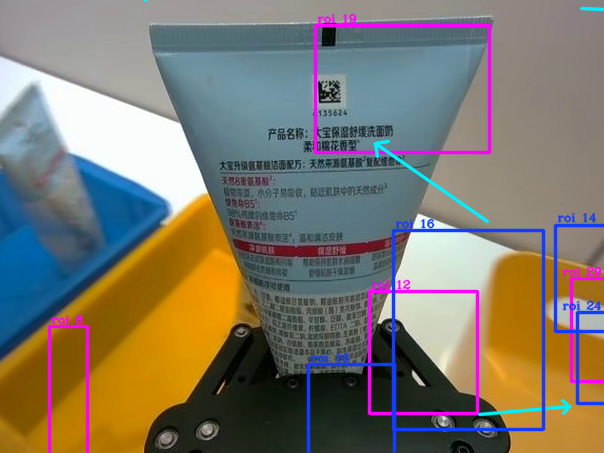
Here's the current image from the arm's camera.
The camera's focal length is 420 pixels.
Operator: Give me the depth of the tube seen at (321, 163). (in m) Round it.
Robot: 0.09 m
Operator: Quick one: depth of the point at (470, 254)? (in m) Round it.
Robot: 0.46 m
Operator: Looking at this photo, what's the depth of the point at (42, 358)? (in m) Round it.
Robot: 0.28 m
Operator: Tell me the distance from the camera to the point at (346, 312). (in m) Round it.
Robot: 0.11 m
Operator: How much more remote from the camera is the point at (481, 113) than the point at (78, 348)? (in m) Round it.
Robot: 0.10 m
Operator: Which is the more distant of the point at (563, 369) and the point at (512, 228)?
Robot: The point at (512, 228)
